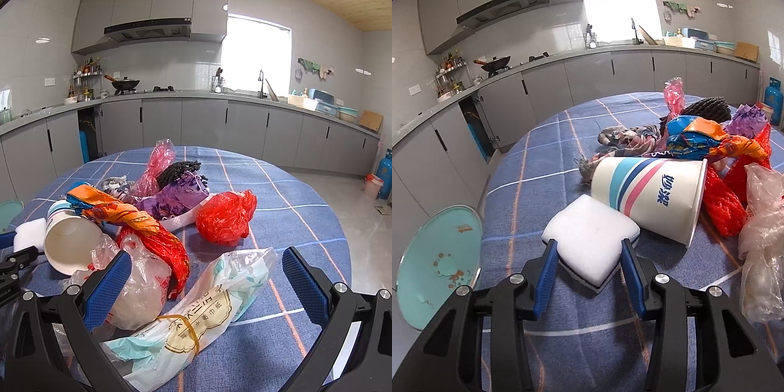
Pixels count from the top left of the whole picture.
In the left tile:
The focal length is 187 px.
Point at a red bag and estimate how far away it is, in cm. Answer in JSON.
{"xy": [223, 217], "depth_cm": 19.4}
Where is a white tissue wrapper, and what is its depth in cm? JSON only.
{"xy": [196, 316], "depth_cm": 9.9}
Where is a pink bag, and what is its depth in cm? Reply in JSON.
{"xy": [159, 163], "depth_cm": 26.7}
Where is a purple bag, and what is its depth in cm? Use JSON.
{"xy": [177, 196], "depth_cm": 17.8}
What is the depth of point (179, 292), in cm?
15.8
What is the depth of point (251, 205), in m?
0.228
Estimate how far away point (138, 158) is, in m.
0.455
